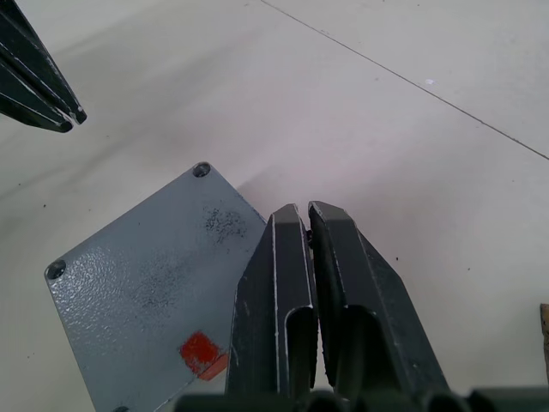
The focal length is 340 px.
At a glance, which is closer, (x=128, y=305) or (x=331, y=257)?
(x=331, y=257)

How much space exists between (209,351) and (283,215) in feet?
0.17

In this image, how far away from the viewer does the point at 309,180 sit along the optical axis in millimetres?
192

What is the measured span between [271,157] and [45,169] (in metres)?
0.16

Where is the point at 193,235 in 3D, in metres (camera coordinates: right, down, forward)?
(-0.031, 0.012, 0.128)

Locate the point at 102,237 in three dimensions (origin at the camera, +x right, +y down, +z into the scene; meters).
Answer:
(-0.069, 0.013, 0.134)

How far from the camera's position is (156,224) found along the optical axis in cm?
13.3

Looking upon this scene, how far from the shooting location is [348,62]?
25.0cm

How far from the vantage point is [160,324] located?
11.2cm

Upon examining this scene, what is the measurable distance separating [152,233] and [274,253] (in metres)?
0.08

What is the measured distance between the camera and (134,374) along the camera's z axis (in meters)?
0.10

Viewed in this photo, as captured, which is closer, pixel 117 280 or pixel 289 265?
pixel 289 265

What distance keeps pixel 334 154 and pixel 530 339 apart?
12.7 cm

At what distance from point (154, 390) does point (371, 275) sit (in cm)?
7.8

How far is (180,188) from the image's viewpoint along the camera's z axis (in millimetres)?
141

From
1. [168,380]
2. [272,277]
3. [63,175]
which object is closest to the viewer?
[272,277]

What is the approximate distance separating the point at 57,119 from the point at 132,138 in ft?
0.44

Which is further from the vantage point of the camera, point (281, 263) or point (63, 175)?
point (63, 175)

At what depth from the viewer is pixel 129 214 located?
5.42 inches

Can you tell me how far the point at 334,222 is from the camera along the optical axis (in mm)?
77

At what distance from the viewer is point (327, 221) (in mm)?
77

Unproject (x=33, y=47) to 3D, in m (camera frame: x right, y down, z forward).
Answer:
(-0.080, -0.052, 0.111)

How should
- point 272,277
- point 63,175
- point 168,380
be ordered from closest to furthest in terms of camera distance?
point 272,277 < point 168,380 < point 63,175
